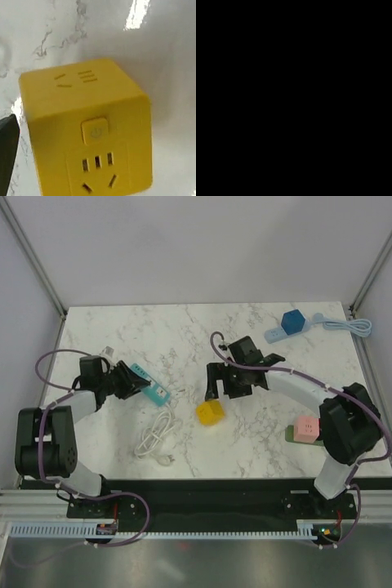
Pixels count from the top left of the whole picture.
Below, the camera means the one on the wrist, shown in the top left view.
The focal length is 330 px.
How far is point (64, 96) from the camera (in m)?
0.162
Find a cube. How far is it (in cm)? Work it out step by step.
Location: (91, 134)
Edges: (31, 146), (151, 122)
Span in the image = √((151 - 31)² + (146 - 122)²) = 122 px
Actual span ≈ 5.8 cm
Distance = focal length × actual span / span in the image = 330 × 5.8 / 122 = 15.7 cm
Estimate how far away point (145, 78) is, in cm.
20.3
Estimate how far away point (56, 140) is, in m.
0.151
